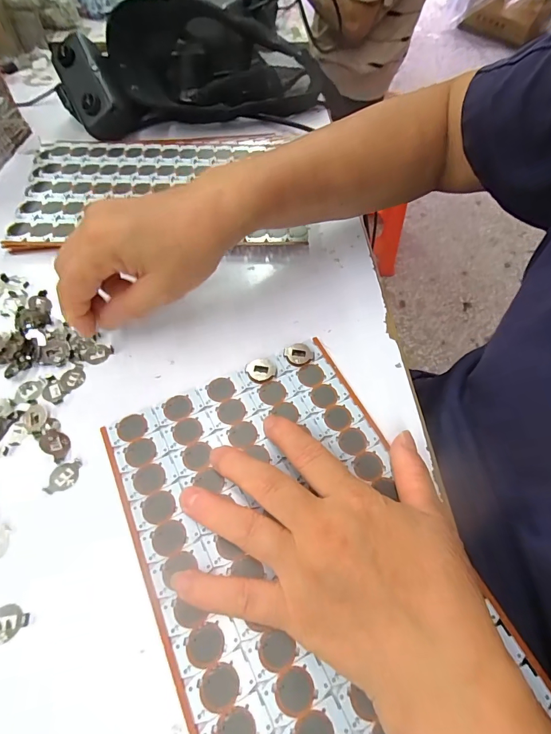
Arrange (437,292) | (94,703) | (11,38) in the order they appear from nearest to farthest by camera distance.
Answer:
(94,703)
(11,38)
(437,292)

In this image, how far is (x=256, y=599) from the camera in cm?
19.5

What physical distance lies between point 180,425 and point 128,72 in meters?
0.41

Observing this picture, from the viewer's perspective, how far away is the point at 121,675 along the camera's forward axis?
20.1 centimetres

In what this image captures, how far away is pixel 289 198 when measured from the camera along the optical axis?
0.27m

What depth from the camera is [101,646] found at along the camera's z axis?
0.679 ft

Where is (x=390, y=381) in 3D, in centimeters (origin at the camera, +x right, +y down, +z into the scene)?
(8.3, 1.0, 27.8)

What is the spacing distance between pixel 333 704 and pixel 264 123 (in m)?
0.51

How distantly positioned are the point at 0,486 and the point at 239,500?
5.53 inches

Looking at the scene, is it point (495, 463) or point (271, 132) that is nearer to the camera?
point (495, 463)

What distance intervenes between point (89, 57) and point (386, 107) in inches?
12.37

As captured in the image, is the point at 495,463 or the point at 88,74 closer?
the point at 495,463

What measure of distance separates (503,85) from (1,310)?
1.274 ft

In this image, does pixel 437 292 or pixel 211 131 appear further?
pixel 437 292

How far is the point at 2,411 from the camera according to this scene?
0.27 metres

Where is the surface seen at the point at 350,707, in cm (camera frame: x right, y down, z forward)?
(3.5, 15.9, 18.9)

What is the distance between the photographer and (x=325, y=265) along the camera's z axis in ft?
1.11

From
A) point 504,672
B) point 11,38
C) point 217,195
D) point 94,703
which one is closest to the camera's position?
point 504,672

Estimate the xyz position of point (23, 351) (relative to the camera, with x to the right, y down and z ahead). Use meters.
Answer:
(-0.176, -0.011, 0.290)

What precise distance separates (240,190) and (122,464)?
185 mm

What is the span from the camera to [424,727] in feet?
0.49

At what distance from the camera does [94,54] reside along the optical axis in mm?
405

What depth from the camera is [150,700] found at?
195 millimetres
